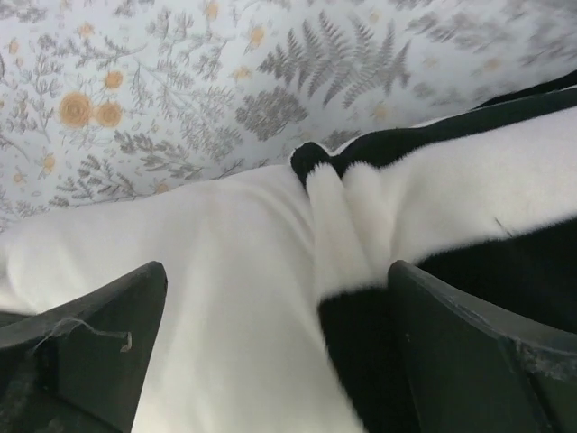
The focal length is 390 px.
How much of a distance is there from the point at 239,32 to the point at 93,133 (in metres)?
0.196

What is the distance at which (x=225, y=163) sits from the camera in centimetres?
41.8

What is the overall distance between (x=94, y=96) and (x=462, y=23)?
0.402 meters

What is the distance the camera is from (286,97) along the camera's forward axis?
414mm

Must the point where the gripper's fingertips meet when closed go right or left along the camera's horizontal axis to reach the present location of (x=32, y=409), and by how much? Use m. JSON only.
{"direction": "left", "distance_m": 0.041}

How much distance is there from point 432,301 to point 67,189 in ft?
1.434

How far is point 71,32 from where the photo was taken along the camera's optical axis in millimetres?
433

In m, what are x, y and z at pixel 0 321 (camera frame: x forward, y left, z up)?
(0.213, 0.163, -0.059)

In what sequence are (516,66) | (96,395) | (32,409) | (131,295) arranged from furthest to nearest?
(516,66), (131,295), (96,395), (32,409)

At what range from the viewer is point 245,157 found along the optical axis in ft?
1.367

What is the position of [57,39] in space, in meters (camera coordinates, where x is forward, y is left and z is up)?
(0.434, 0.263, 0.202)

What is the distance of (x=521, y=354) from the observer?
0.069 meters

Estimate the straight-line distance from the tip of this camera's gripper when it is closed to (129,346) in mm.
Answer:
59

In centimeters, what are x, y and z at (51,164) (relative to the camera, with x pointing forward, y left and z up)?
(43.2, 26.9, 5.9)

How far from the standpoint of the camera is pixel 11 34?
0.438 m

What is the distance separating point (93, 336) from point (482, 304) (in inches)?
3.77

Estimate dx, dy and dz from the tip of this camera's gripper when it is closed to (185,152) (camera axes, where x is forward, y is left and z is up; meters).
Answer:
(0.272, 0.107, 0.089)

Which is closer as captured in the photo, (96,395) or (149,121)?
(96,395)

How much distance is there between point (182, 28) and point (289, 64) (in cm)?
12.6

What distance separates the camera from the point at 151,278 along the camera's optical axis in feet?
0.429

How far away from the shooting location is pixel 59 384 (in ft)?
0.251

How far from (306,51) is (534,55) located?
0.754ft

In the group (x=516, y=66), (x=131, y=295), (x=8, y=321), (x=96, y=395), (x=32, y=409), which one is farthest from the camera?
(x=516, y=66)

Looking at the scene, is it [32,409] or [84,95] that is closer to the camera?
[32,409]

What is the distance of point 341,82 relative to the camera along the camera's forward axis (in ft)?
1.347

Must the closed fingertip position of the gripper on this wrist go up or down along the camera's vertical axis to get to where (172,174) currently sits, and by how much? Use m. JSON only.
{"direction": "up", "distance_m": 0.066}

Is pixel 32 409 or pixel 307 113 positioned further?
pixel 307 113
